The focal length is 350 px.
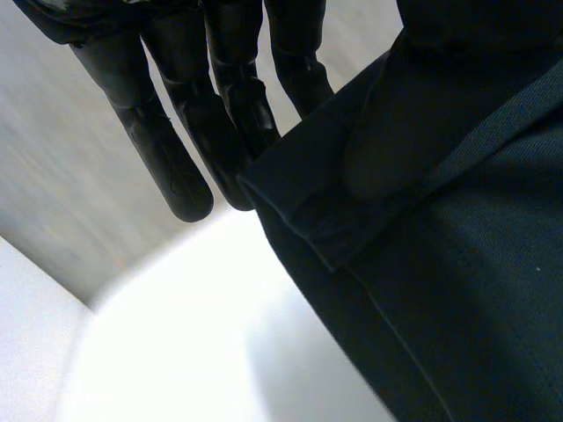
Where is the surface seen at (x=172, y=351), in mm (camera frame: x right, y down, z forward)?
(-127, 160, 399)

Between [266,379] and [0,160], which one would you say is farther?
[0,160]

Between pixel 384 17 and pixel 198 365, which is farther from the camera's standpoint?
pixel 384 17

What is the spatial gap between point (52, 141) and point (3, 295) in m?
0.229

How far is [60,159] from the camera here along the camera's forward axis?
0.521 meters

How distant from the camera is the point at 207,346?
1.237 ft

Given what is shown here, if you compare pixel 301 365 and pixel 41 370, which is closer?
pixel 301 365

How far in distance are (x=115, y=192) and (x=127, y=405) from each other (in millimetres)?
329

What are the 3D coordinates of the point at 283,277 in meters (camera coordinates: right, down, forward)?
(0.002, 0.074, 0.402)

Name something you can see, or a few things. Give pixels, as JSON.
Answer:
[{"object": "shorts", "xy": [457, 291]}]

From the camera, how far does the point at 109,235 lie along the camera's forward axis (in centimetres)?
58.4

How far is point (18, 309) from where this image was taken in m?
0.484

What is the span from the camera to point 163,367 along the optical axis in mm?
387

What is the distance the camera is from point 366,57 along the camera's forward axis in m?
0.634

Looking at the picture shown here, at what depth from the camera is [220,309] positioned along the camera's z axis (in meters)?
0.417

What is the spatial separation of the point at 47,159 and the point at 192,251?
0.258 meters

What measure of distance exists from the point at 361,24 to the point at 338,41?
2.09 inches

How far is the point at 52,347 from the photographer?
488 mm
